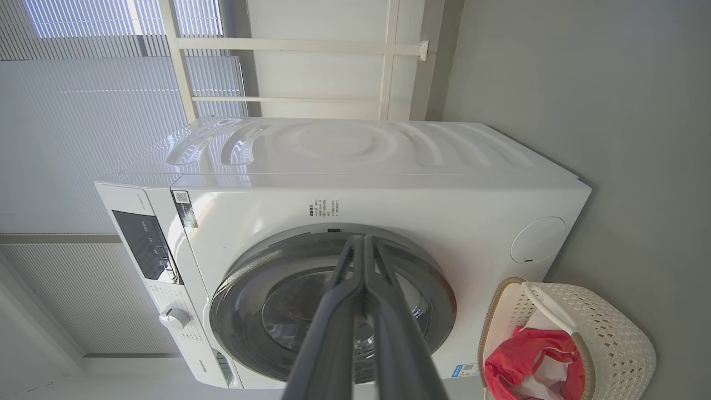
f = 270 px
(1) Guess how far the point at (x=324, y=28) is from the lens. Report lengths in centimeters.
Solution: 95.8
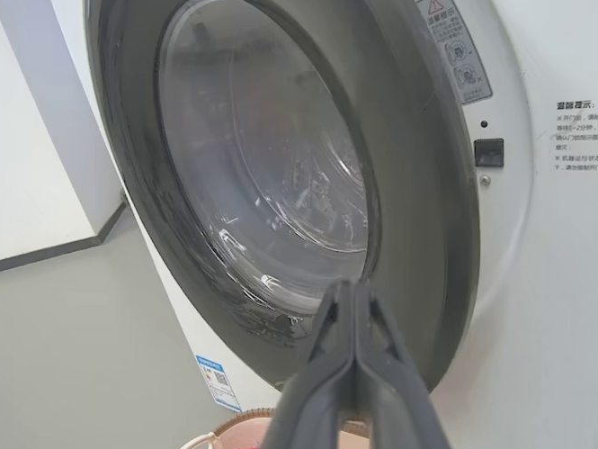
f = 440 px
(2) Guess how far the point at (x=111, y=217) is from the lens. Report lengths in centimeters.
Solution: 178.4
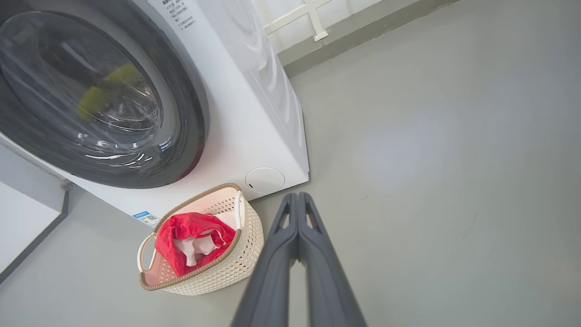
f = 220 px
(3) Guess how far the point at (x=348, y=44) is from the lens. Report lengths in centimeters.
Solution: 97.4
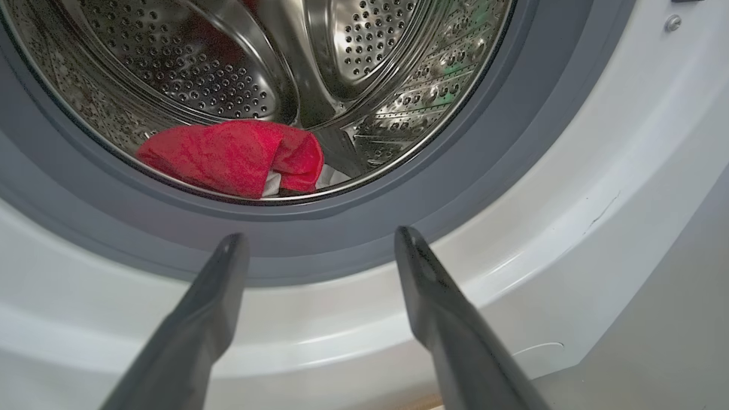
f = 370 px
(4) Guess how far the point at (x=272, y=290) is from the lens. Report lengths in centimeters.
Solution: 23.5
